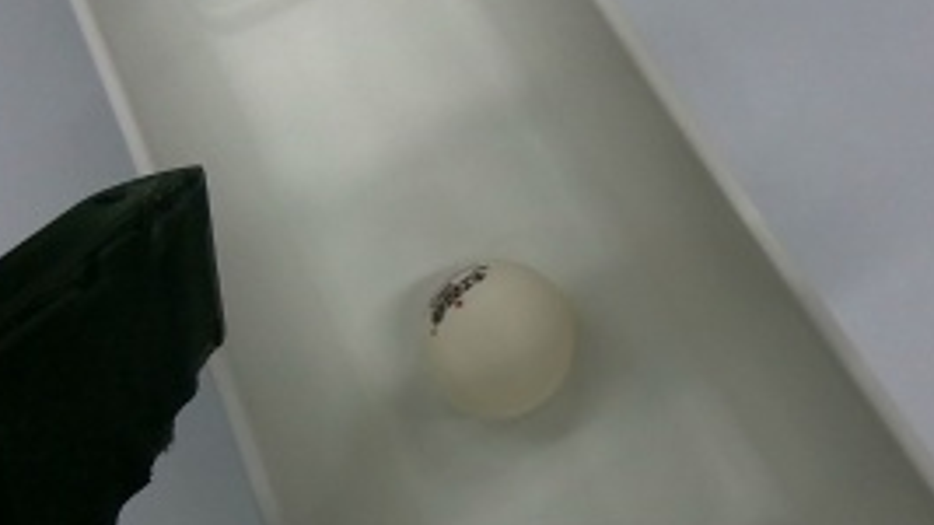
the white ball width estimate: 3.8 centimeters
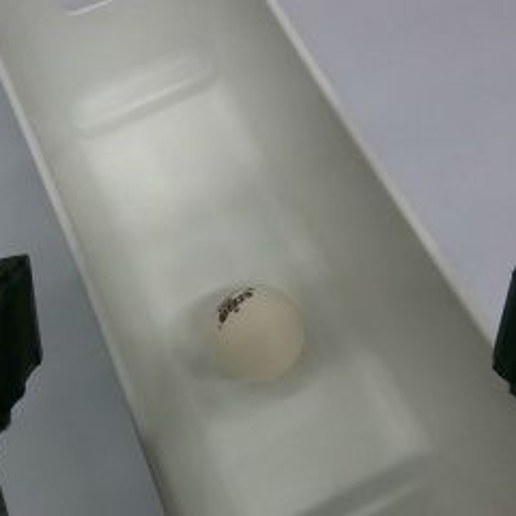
the white ping-pong ball width estimate: 3.7 centimeters
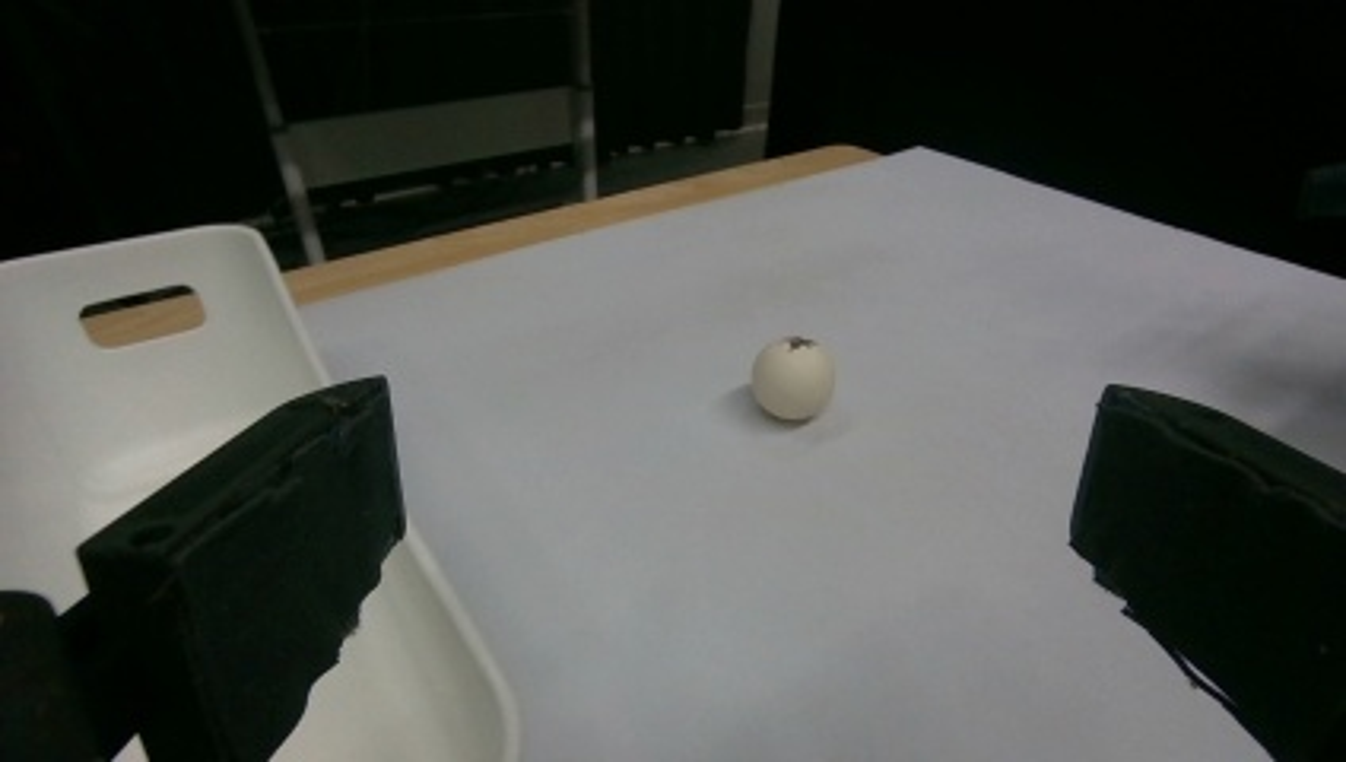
the ball width estimate: 3.8 centimeters
